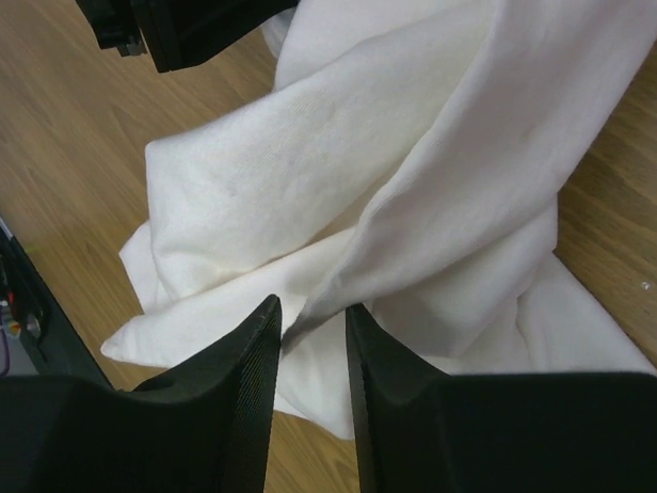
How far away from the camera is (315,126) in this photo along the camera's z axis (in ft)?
0.375

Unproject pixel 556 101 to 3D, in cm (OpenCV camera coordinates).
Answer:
(6.1, -3.9, 11.1)

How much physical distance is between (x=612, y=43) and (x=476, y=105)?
4.1 cm

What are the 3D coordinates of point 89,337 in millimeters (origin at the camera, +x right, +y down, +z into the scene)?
(-243, 92, 420)

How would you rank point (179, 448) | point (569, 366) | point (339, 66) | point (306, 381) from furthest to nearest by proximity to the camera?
point (306, 381)
point (569, 366)
point (339, 66)
point (179, 448)

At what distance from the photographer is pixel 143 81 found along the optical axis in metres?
0.289

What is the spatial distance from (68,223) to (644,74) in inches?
17.31

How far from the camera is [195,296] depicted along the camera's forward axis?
0.600 feet

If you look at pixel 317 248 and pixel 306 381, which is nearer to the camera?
pixel 317 248

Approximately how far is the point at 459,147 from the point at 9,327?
24.99 inches

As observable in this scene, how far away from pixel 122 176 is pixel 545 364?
1.031 feet

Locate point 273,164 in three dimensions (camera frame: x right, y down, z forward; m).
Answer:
(-0.016, -0.024, 0.124)

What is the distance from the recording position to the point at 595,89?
111 mm

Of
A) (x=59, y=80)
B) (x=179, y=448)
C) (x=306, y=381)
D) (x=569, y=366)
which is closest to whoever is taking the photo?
(x=179, y=448)

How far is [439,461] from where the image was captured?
0.034 metres

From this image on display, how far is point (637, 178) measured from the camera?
0.470 ft

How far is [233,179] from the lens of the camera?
13.2cm

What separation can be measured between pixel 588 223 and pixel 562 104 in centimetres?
6.2

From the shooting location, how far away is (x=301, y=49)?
0.133 metres

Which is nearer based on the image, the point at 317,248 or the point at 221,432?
the point at 221,432

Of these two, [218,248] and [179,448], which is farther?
[218,248]

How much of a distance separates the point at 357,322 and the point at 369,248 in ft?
0.068

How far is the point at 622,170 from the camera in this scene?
145 millimetres
